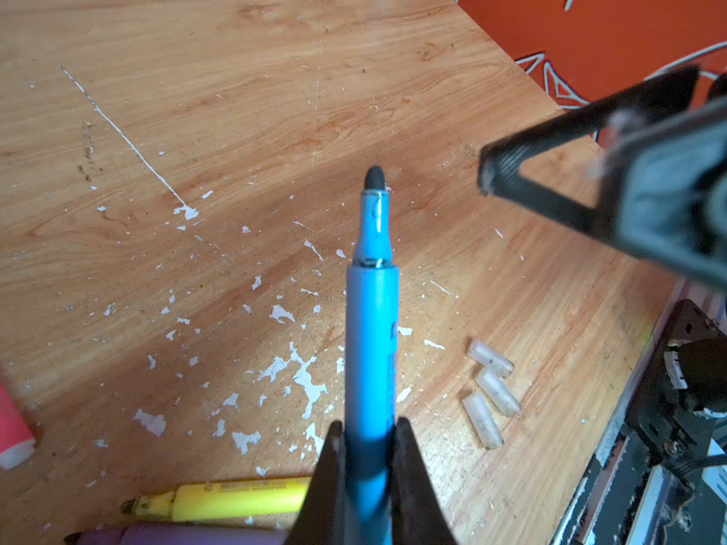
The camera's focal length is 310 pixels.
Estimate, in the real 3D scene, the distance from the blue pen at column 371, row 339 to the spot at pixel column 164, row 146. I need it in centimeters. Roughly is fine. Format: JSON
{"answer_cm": 28}
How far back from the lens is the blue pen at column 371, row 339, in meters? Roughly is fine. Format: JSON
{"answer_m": 0.08}
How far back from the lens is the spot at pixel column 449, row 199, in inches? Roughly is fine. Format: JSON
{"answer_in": 13}
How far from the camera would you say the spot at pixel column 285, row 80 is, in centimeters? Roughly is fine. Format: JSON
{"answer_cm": 33}
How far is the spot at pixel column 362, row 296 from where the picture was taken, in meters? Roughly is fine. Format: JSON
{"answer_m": 0.08}
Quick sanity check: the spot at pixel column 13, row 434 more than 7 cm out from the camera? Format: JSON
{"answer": true}
